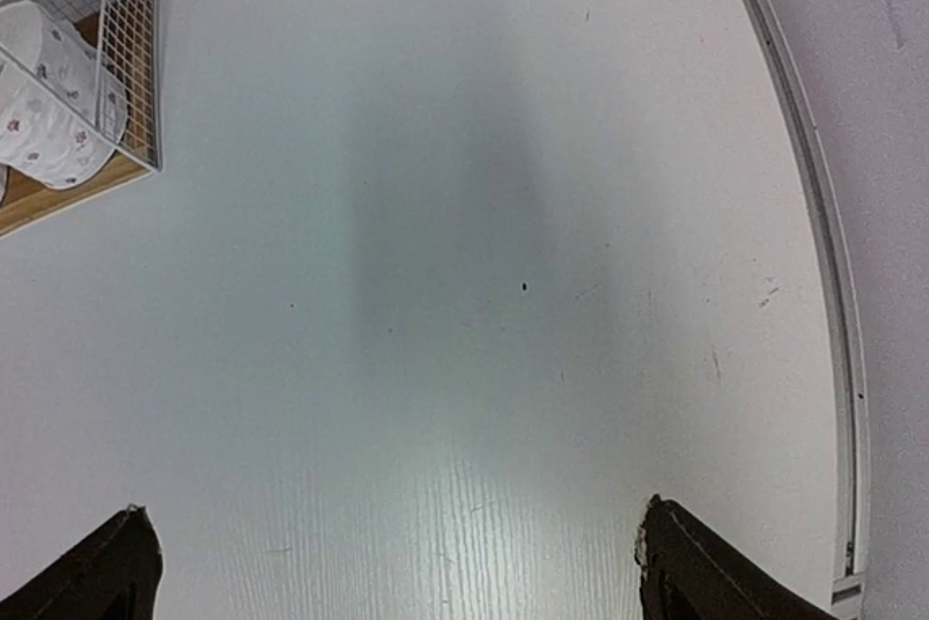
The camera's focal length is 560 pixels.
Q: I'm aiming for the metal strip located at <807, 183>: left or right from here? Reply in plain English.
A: Going by the photo, right.
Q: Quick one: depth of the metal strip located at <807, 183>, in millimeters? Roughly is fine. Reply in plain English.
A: That's 325 millimetres.
